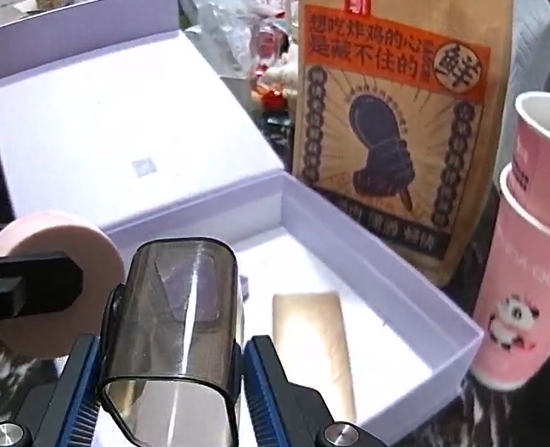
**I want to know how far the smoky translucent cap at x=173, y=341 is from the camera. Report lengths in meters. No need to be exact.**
0.09 meters

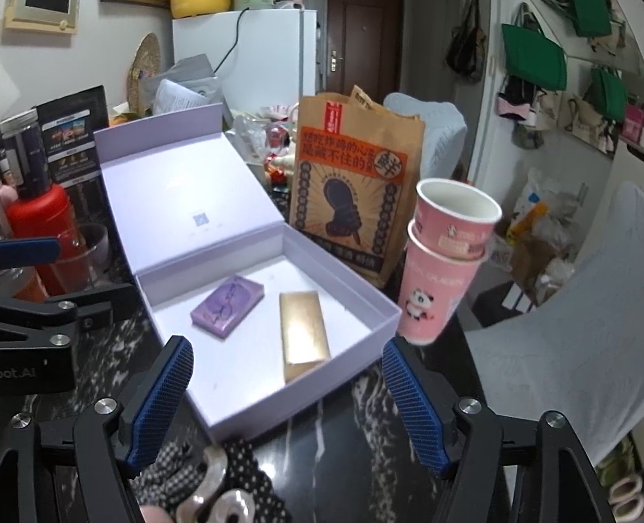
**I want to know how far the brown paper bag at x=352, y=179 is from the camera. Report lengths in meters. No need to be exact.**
0.37 meters

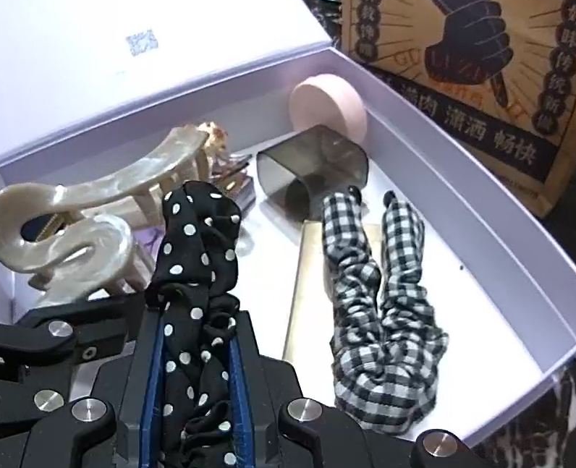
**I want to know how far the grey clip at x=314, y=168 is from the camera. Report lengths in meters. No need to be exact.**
0.22 meters

